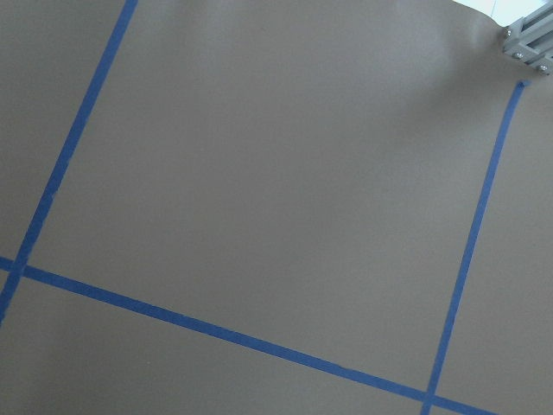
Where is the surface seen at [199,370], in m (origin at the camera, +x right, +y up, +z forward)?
(-0.070, -0.144, 0.360)

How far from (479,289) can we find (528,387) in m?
0.119

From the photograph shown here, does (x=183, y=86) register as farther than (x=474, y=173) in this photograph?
No

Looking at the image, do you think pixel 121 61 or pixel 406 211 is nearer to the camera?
pixel 121 61

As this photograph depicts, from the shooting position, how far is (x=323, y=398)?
38.0 centimetres

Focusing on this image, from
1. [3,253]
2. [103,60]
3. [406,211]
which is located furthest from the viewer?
[406,211]

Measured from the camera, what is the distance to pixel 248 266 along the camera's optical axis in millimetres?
375

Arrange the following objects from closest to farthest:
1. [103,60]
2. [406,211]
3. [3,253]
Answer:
[3,253] < [103,60] < [406,211]

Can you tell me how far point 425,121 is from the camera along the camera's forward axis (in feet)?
1.372

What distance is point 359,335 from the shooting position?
39.1 centimetres

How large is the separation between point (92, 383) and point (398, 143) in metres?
0.361

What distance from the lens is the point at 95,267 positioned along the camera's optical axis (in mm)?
349

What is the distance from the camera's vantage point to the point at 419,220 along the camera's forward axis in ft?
1.347

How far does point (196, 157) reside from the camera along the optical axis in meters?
0.372

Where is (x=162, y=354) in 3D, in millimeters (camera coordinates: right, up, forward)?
(-101, -128, 355)

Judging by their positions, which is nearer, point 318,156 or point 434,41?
point 318,156

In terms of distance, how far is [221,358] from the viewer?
1.197 ft

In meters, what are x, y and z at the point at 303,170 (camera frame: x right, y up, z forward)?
(0.026, 0.038, 0.391)

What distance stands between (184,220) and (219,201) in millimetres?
36

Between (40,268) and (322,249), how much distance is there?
0.822 feet

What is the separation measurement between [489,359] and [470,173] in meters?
0.194

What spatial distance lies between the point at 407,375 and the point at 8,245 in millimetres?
384

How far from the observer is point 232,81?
1.255ft
